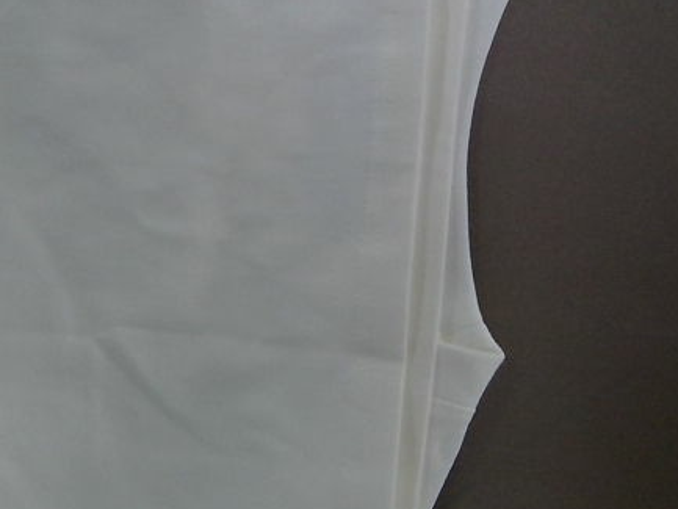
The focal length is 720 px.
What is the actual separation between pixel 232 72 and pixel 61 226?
0.087m

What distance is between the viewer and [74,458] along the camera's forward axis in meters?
0.259

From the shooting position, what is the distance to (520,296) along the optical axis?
0.274 m

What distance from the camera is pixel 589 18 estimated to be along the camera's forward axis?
286mm

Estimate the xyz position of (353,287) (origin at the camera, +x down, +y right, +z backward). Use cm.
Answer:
(1.2, 0.5, -26.9)

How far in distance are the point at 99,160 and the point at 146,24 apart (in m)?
0.056

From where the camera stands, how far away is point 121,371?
26.3 cm

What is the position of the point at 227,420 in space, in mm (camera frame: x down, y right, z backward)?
(60, -41, -264)

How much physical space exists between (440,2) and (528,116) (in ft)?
0.183

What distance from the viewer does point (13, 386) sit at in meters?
0.260

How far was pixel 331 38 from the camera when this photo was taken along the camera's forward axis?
0.910 feet

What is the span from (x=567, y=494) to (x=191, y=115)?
198mm

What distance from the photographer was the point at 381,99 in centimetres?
27.5

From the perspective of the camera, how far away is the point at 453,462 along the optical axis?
26.6 centimetres

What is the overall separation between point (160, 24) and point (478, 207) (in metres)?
0.141

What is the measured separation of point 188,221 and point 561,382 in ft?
0.495

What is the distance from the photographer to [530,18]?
28.5cm

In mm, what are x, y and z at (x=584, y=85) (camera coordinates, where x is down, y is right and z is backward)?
(-66, 95, -283)
